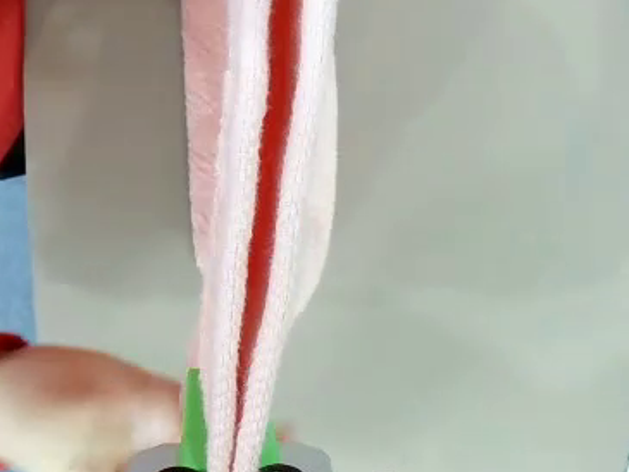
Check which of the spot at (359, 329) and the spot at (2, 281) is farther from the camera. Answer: the spot at (2, 281)
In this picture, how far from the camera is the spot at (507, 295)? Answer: 52.7 cm
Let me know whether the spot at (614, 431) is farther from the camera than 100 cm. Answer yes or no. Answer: no
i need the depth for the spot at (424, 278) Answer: 52.9 cm
